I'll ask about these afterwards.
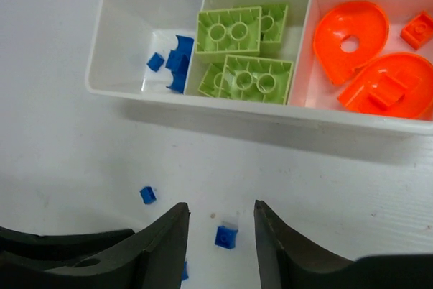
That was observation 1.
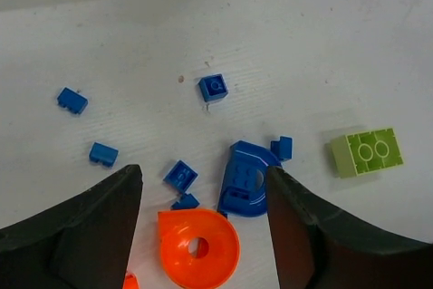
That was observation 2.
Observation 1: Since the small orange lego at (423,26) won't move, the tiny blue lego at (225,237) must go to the right in the image to meet it.
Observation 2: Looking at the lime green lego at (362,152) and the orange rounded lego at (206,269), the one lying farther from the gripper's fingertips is the lime green lego.
